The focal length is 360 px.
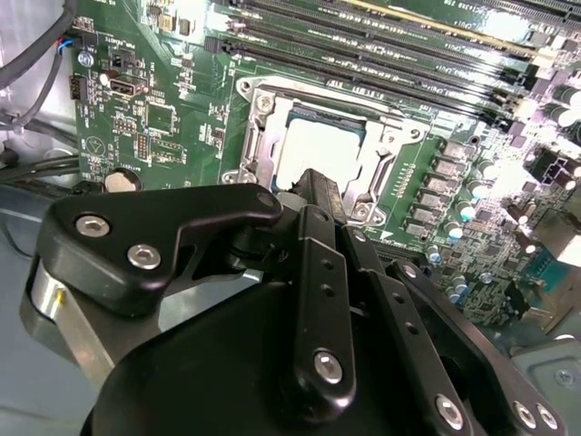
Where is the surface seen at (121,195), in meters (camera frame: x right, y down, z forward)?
(-0.040, -0.005, 0.086)

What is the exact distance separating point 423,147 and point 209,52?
0.412 ft

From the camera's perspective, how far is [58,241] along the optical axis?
68mm

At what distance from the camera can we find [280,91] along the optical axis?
7.41 inches

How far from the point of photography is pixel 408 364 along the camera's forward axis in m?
0.074

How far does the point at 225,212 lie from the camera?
10.0 centimetres

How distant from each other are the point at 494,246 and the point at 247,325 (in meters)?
0.202

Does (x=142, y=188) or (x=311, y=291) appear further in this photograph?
(x=142, y=188)

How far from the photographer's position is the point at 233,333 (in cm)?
7.2

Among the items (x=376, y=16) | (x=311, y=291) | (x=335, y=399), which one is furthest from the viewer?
(x=376, y=16)

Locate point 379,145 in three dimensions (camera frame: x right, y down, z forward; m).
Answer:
(0.049, -0.038, 0.196)

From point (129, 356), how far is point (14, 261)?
0.204 metres

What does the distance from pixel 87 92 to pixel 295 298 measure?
192mm

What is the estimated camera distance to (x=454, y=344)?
0.329 feet

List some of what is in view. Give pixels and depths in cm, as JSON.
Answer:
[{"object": "cpu", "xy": [318, 145], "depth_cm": 19.6}]

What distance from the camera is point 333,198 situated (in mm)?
150

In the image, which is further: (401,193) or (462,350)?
(401,193)

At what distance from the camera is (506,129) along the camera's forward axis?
172mm
